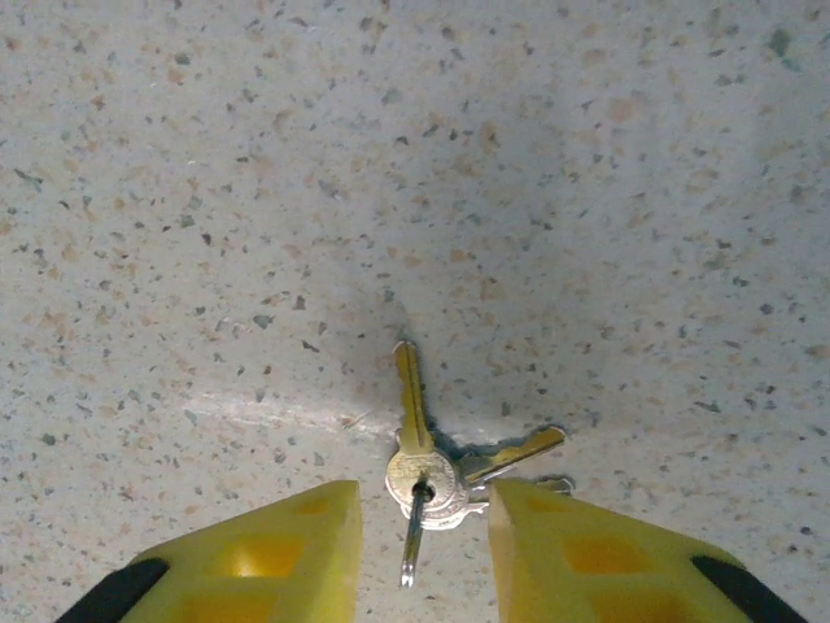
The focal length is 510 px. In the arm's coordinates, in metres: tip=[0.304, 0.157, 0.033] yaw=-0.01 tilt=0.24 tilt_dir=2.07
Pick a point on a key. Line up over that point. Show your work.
Key: pixel (413, 403)
Where the gripper would land: (435, 443)
Error right in the picture ≈ -0.005 m
Error up in the picture ≈ 0.010 m
Picture right, in the arm's axes = (cos(yaw), sin(yaw)) = (cos(-0.01), sin(-0.01)) = (1.000, -0.010)
Picture up, in the arm's axes = (-sin(yaw), cos(yaw)) = (0.010, 1.000)
Move = error right × picture right + error up × picture up = -0.005 × (1.000, -0.010) + 0.010 × (0.010, 1.000) = (-0.005, 0.010) m
Goal = tip + move = (0.304, 0.157) + (-0.005, 0.010) = (0.299, 0.167) m
Distance to move = √((-0.005)² + 0.010²) = 0.011 m
Lined up to begin with (within 0.02 m)? 0.011 < 0.02, so yes
